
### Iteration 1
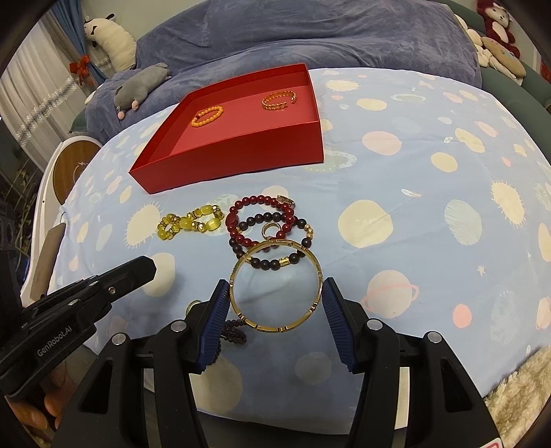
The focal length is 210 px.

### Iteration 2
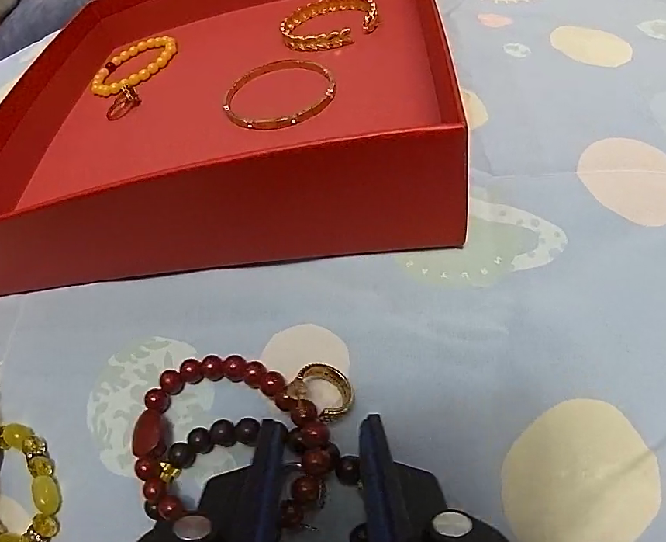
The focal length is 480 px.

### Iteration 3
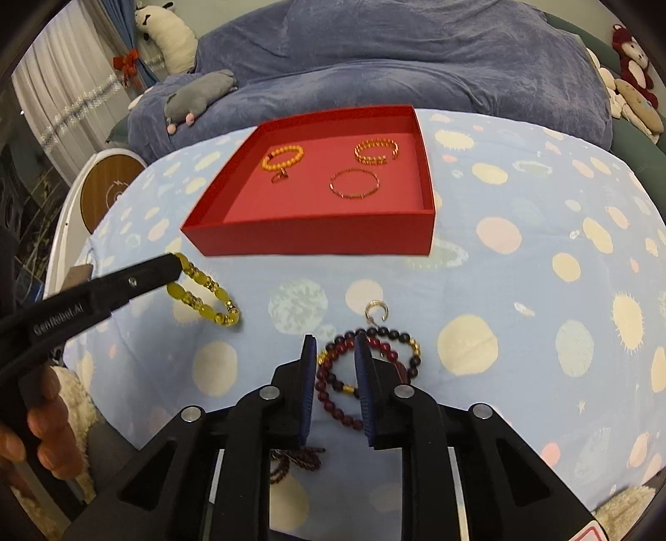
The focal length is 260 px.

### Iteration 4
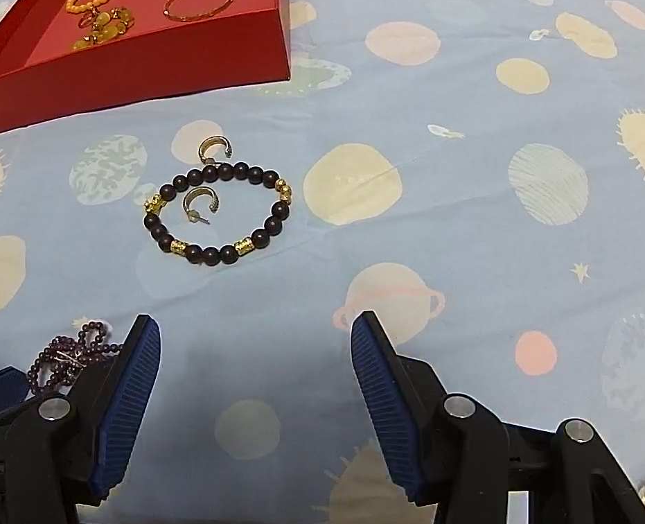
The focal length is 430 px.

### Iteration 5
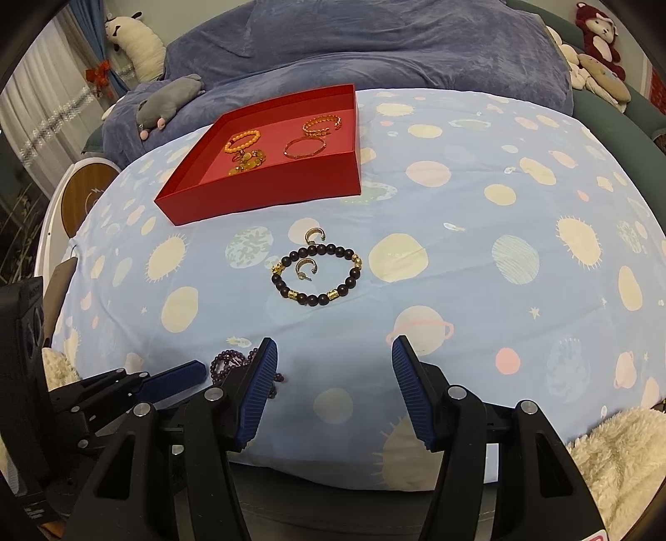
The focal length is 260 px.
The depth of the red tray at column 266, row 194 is 0.24 m.
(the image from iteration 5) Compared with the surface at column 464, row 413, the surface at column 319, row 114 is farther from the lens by 0.31 m.
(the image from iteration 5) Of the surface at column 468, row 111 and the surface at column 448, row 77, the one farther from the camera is the surface at column 448, row 77.
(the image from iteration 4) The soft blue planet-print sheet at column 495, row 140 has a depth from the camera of 0.21 m.
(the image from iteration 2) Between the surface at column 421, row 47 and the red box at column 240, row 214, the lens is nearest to the red box at column 240, row 214.
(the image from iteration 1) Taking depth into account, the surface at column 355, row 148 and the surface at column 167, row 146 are 0.29 m apart.
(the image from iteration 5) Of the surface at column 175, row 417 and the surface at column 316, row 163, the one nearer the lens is the surface at column 175, row 417.
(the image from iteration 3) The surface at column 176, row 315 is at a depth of 0.23 m.
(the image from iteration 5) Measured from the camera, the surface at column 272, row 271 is 0.21 m away.
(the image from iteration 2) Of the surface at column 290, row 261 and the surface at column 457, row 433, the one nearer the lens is the surface at column 457, row 433.
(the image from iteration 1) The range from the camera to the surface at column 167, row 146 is 0.30 m.
